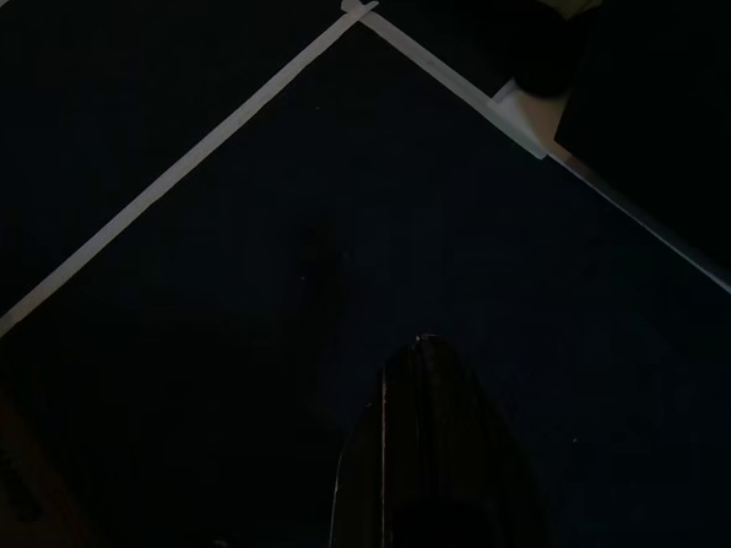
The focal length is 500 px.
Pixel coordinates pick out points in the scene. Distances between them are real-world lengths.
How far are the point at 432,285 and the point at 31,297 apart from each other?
569 millimetres

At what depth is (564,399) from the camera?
1.875ft

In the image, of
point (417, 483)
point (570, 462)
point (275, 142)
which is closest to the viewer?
point (417, 483)

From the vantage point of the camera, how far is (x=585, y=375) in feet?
1.886

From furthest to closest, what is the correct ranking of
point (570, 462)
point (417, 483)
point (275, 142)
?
point (275, 142) → point (570, 462) → point (417, 483)

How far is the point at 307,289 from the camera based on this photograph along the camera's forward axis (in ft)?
2.115

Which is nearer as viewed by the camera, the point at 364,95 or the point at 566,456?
the point at 566,456

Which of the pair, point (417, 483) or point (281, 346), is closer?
point (417, 483)

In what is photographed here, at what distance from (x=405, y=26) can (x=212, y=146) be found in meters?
0.341

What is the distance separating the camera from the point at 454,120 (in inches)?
27.15

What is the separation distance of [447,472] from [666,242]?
640mm

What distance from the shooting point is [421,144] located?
2.269 feet

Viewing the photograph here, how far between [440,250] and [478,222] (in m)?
0.064

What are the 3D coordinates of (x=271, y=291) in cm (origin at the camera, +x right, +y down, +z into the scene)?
(-12.4, 2.3, 65.1)

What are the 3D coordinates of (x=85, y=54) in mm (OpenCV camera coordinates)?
(-476, -373, 829)

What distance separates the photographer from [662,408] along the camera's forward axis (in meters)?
0.552

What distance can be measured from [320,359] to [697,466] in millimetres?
439

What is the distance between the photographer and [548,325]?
1.956 feet

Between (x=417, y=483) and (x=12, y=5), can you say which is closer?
(x=417, y=483)

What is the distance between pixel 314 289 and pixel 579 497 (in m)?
0.391

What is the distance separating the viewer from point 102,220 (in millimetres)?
726

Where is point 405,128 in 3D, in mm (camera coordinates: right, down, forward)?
(56, -209, 701)

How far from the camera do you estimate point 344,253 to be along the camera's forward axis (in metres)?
0.652
